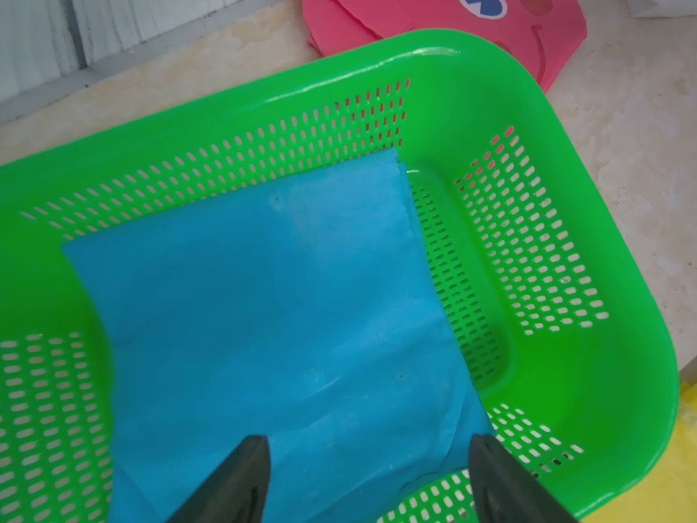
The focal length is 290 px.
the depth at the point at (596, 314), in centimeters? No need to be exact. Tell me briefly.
Around 17 cm.
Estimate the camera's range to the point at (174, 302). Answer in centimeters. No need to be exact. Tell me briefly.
Approximately 19 cm.
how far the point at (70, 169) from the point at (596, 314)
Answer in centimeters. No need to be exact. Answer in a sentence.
I'd say 30 cm.
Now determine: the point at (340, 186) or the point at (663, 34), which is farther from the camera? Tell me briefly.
The point at (663, 34), by depth.
